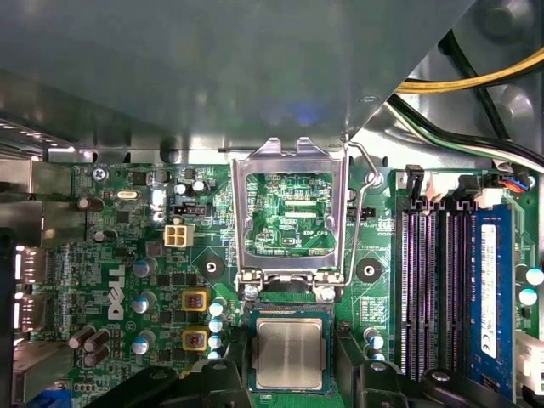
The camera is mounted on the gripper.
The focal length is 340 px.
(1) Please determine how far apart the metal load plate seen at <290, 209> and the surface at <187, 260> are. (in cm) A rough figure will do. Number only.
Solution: 6
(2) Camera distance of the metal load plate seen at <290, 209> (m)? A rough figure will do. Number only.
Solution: 0.16
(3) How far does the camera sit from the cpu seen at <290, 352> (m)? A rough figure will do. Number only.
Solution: 0.15
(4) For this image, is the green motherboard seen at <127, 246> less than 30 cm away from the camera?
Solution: yes
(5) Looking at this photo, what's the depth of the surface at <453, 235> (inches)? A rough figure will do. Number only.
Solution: 6
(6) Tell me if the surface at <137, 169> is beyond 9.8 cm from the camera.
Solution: yes
